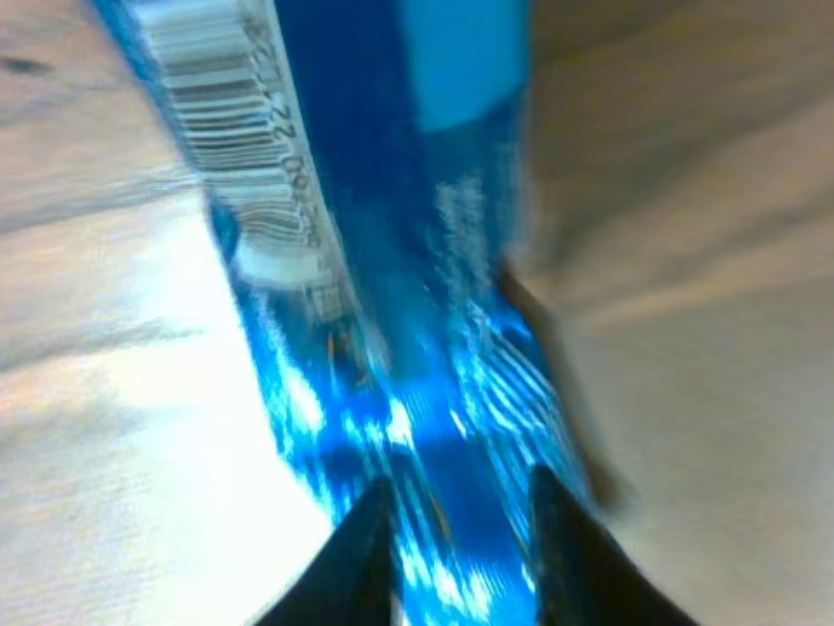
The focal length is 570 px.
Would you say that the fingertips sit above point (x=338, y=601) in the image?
Yes.

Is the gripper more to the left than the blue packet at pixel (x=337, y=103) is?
No.

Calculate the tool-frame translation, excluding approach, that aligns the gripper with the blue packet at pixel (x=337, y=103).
Left: 0.7 inches, then up: 2.5 inches.

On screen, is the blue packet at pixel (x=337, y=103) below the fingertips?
No.

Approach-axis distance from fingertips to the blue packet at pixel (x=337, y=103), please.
Roughly 0.9 inches.

